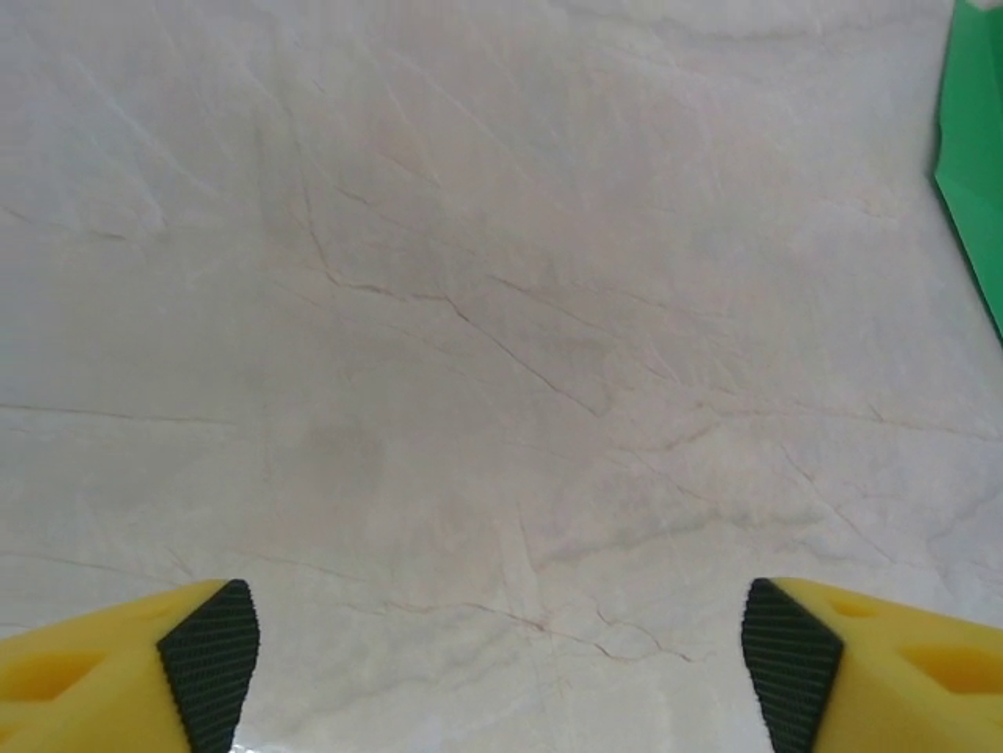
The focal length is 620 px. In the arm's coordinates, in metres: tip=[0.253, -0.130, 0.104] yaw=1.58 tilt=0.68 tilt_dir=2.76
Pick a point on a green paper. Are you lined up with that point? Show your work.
Green paper: at (969, 165)
Spot straight below the gripper: (404, 549)
Error right in the image ≈ 0.223 m
Error up in the image ≈ 0.144 m
Image right, in the arm's axes = (cos(yaw), sin(yaw)) = (cos(1.58), sin(1.58)) = (-0.009, 1.000)
Image up, in the arm's axes = (-sin(yaw), cos(yaw)) = (-1.000, -0.009)
Move = error right × image right + error up × image up = 0.223 × (-0.009, 1.000) + 0.144 × (-1.000, -0.009) = (-0.146, 0.222) m
Target = tip + move = (0.253, -0.130) + (-0.146, 0.222) = (0.107, 0.092) m
Distance to move = √((-0.146)² + 0.222²) = 0.266 m
Lined up (within 0.02 m)? 0.266 ≥ 0.02, so no
